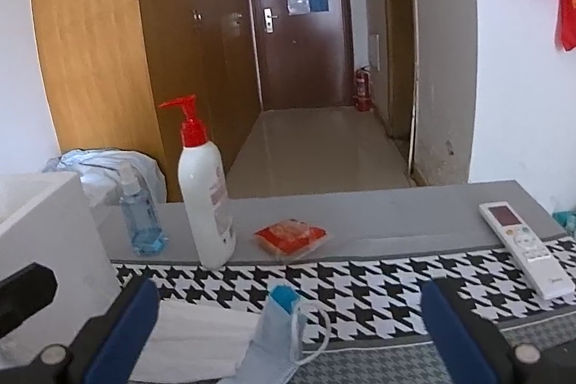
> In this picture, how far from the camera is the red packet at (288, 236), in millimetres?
Roughly 424mm.
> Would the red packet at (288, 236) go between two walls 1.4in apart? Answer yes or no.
no
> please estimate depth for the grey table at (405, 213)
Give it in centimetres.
Its depth is about 48.5cm.
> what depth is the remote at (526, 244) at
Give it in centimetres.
The remote at (526, 244) sits about 35.3cm away.
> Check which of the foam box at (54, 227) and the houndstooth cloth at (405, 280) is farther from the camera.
It would be the houndstooth cloth.
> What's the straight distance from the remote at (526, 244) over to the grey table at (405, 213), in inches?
Around 7.0in.
